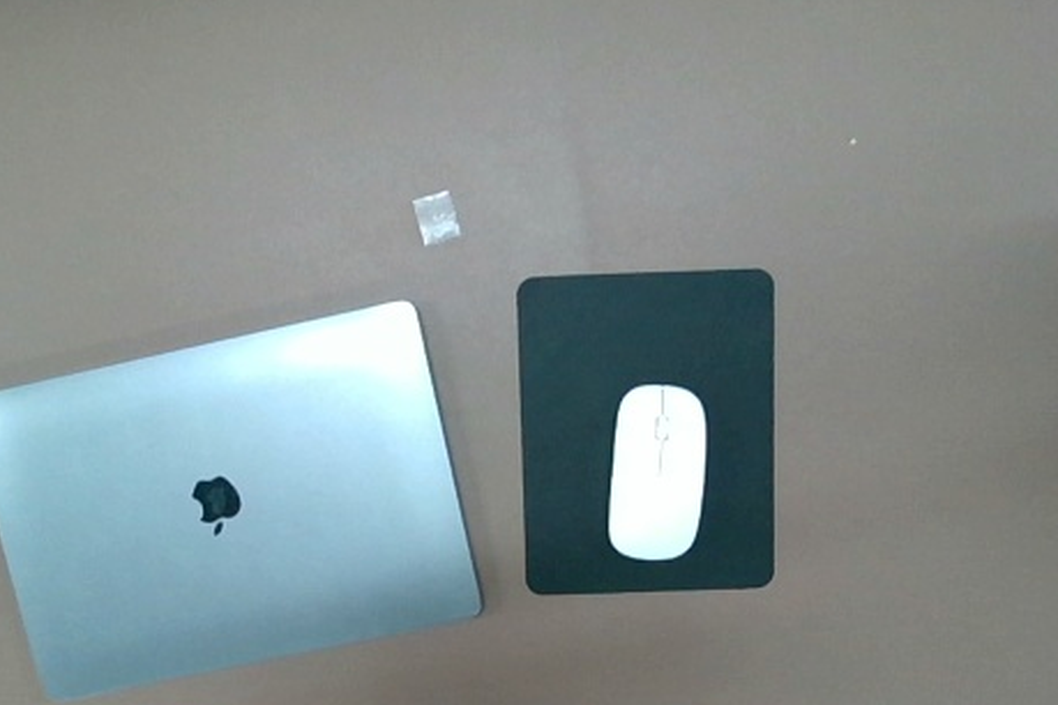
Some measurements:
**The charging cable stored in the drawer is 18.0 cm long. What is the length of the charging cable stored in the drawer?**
The charging cable is 18.0 cm long.

**For a 110 mm opening, is the white mouse at <660, 475> narrow enough?**
yep

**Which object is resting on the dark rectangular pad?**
A white computer mouse is resting on the dark pad.

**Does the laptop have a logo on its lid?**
Yes, there is a dark apple-shaped logo on its lid.

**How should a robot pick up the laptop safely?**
Grip it gently but firmly by its edges and keep it level, without pressing on the lid.

